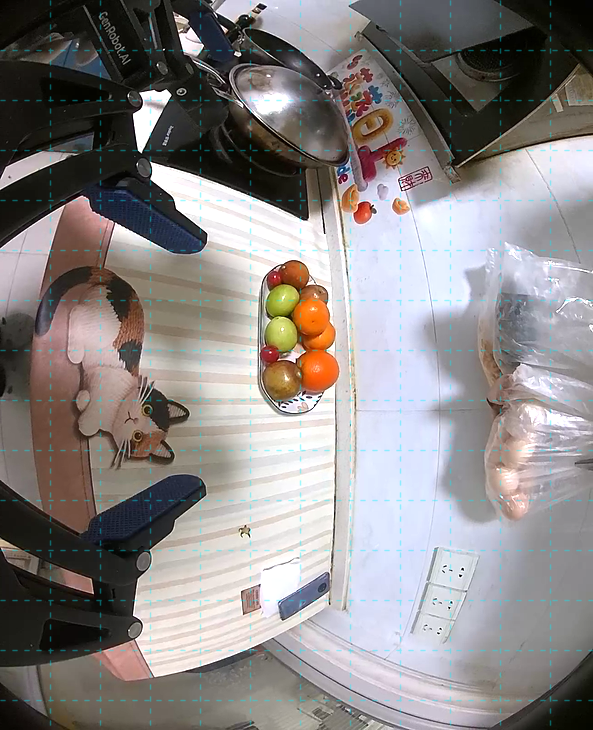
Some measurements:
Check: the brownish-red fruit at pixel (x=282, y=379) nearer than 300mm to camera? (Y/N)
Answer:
N
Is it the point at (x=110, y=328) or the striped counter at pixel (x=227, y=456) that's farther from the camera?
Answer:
striped counter at pixel (x=227, y=456)
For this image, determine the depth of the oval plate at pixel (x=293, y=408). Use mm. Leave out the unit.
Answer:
497
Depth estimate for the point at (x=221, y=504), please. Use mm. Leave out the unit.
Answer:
411
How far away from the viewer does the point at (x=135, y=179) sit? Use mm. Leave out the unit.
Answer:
66
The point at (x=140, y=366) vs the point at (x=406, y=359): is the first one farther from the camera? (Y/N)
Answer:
N
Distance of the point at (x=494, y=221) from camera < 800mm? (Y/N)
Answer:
Y
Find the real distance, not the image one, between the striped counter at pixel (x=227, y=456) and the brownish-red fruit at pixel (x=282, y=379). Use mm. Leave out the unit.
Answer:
152
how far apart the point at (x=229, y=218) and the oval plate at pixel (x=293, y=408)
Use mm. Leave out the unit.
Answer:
370
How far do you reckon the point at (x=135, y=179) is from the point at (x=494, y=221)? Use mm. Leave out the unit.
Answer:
527
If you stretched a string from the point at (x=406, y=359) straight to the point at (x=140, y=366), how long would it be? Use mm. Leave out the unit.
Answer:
448
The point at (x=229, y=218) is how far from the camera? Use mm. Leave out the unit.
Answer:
471
